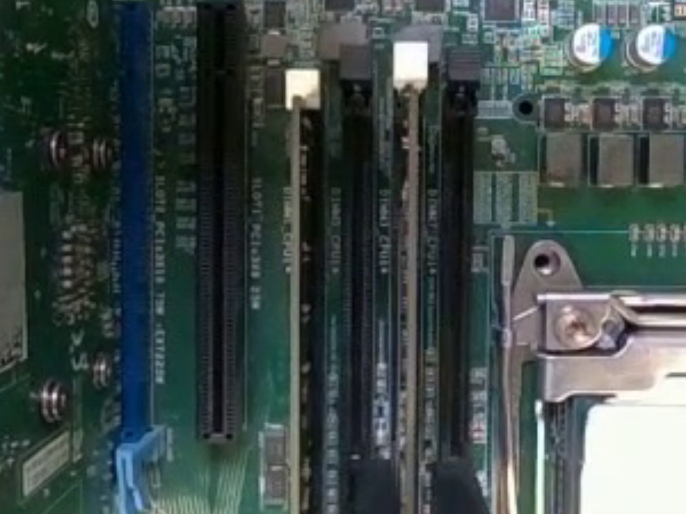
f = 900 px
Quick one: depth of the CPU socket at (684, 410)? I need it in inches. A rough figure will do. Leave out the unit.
7
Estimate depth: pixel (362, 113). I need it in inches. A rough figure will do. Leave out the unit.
7
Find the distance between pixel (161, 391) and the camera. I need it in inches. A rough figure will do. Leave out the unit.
8
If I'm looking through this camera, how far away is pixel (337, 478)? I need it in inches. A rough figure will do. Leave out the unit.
7
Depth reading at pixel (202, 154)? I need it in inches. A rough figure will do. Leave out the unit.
7
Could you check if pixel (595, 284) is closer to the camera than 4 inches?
no
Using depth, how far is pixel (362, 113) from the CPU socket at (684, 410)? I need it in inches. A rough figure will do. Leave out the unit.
4
